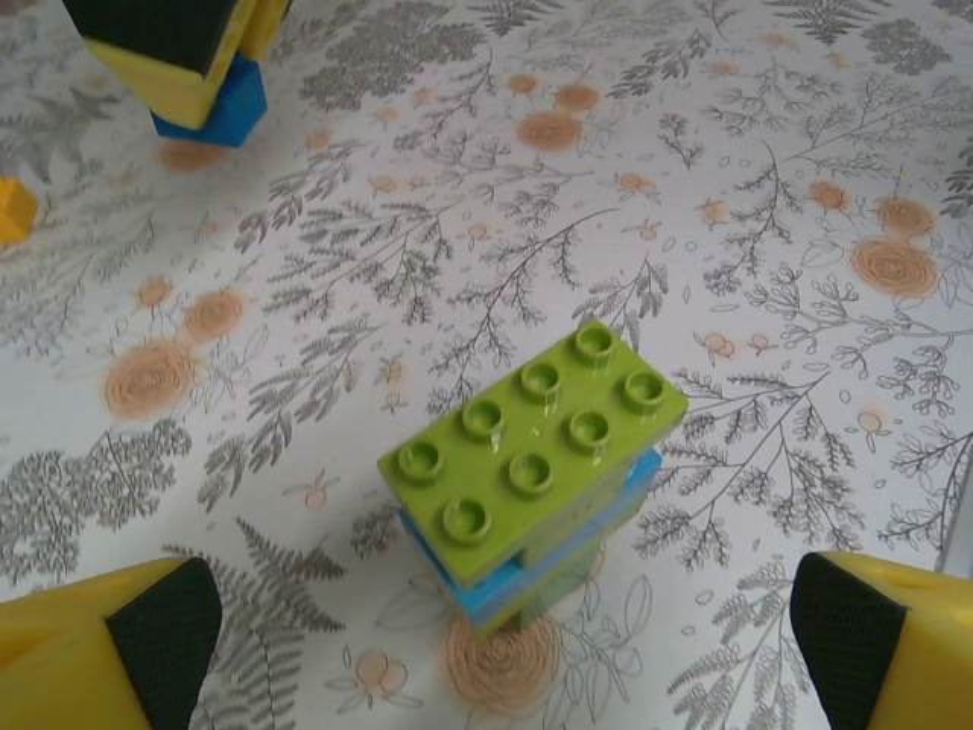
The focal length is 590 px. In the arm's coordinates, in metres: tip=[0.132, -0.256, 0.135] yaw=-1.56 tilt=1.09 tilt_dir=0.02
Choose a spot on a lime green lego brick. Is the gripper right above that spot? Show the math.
Lime green lego brick: at (502, 467)
Where the gripper would land: (511, 694)
Gap right in the picture ≈ 0.000 m
Gap up in the picture ≈ 0.028 m
Picture right, in the arm's axes = (cos(yaw), sin(yaw)) = (cos(-1.56), sin(-1.56)) = (0.011, -1.000)
Picture up, in the arm's axes = (-sin(yaw), cos(yaw)) = (1.000, 0.011)
Move = gap right × picture right + gap up × picture up = 0.000 × (0.011, -1.000) + 0.028 × (1.000, 0.011) = (0.028, 0.000) m
Target = tip + move = (0.132, -0.256) + (0.028, 0.000) = (0.160, -0.256) m
Length of the move = √(0.028² + 0.000²) = 0.028 m
Lined up (within 0.02 m)? 0.028 ≥ 0.02, so no
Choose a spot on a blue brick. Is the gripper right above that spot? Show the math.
Blue brick: at (240, 99)
Where the gripper would land: (511, 694)
Gap right in the picture ≈ -0.096 m
Gap up in the picture ≈ 0.184 m
Picture right, in the arm's axes = (cos(yaw), sin(yaw)) = (cos(-1.56), sin(-1.56)) = (0.011, -1.000)
Picture up, in the arm's axes = (-sin(yaw), cos(yaw)) = (1.000, 0.011)
Move = gap right × picture right + gap up × picture up = -0.096 × (0.011, -1.000) + 0.184 × (1.000, 0.011) = (0.183, 0.098) m
Target = tip + move = (0.132, -0.256) + (0.183, 0.098) = (0.315, -0.158) m
Length of the move = √(0.183² + 0.098²) = 0.208 m
Lined up (within 0.02 m)? 0.208 ≥ 0.02, so no
